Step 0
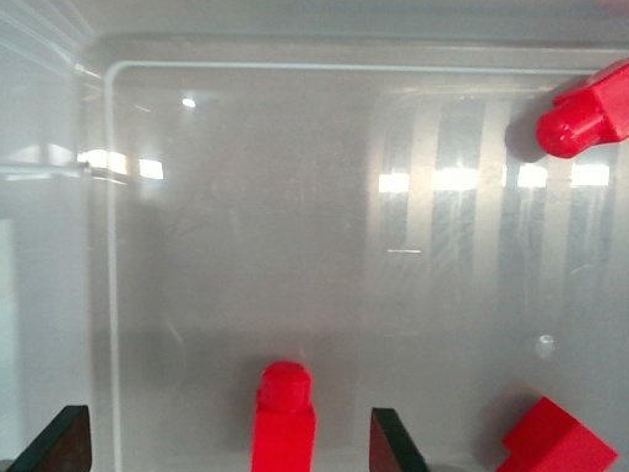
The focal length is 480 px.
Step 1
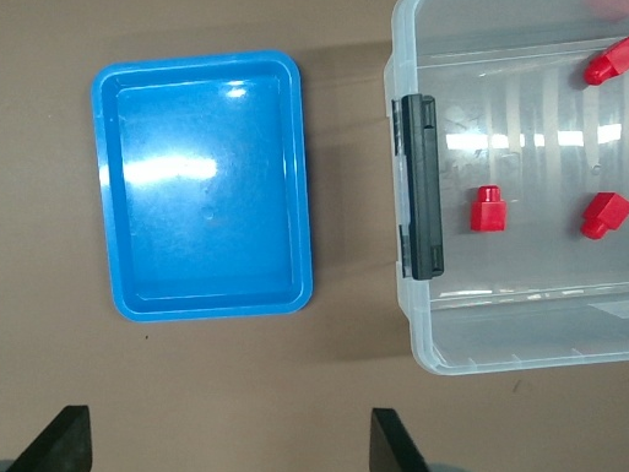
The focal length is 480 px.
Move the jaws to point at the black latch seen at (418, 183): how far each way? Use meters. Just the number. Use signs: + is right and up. [0.161, 0.106]
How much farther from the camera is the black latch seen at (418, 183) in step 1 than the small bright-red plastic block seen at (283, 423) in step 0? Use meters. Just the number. 0.214
